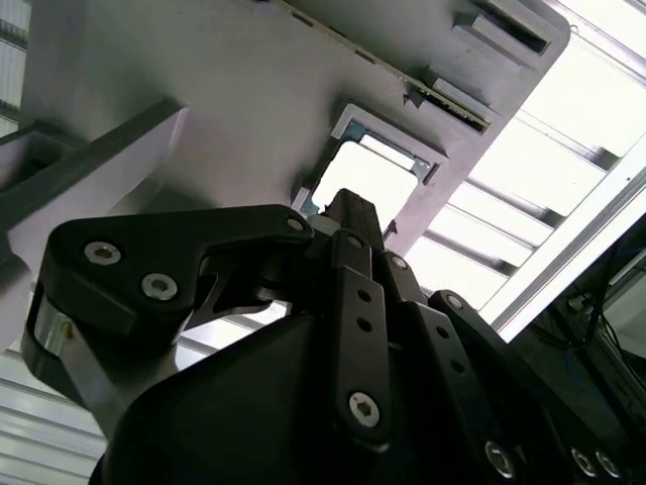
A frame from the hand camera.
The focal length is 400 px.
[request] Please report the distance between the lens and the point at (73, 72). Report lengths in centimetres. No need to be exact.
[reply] Maybe 19 cm.
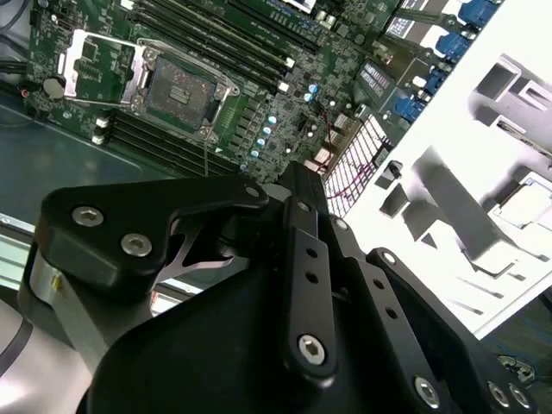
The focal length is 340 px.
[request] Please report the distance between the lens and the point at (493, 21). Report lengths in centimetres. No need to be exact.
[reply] Maybe 16 cm.
